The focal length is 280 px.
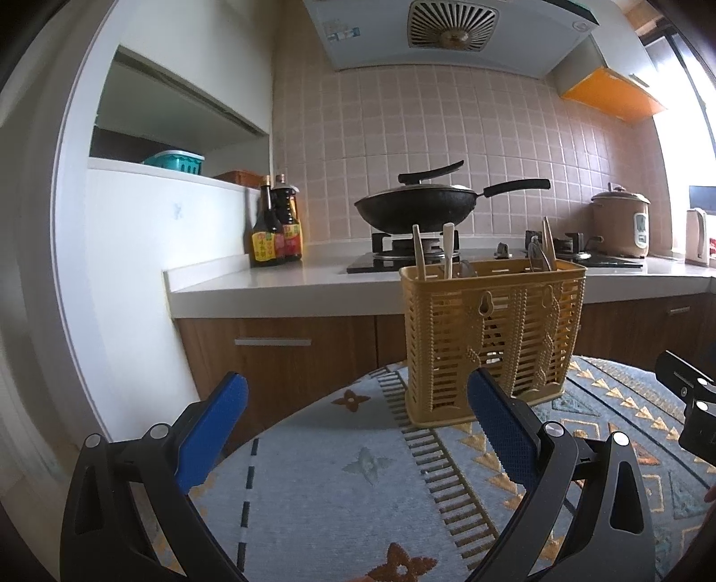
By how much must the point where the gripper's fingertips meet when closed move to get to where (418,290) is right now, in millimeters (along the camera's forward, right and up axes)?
(76, 46, 40)

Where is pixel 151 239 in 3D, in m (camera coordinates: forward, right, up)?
(0.399, -0.383, 0.108)

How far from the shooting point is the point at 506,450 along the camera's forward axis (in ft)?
0.221

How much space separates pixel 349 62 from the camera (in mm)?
760

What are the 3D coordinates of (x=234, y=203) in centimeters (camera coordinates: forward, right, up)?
(69.7, -35.2, 26.6)

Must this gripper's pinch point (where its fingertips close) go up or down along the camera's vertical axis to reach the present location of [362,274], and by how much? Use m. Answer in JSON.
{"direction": "up", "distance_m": 0.073}

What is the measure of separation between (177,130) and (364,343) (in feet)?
2.947

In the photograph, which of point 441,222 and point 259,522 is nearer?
point 259,522

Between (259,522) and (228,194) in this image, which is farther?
(228,194)

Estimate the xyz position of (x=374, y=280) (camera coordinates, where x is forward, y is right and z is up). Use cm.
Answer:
(39.7, 2.4, 2.4)

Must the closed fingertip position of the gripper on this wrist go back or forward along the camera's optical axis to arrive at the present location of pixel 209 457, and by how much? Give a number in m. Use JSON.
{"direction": "back", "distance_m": 0.061}

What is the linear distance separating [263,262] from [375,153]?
54.5 centimetres

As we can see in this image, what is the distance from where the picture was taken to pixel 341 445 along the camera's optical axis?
22.9 cm

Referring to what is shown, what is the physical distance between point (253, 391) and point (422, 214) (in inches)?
19.76

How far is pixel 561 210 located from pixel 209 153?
57.19 inches

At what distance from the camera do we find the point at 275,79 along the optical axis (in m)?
0.841

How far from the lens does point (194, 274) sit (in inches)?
20.50

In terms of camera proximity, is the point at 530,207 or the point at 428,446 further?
the point at 530,207

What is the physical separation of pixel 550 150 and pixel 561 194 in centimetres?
18.4

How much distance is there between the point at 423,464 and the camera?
195 millimetres

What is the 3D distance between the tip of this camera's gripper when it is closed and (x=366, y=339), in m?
0.293

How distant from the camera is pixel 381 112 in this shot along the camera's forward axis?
2.765 feet

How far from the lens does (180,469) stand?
53mm

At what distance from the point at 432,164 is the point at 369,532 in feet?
3.283

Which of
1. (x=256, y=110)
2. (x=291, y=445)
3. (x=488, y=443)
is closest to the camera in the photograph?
(x=488, y=443)

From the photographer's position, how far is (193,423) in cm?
6.9

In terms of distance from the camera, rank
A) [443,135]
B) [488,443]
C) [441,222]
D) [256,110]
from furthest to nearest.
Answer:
1. [443,135]
2. [256,110]
3. [441,222]
4. [488,443]
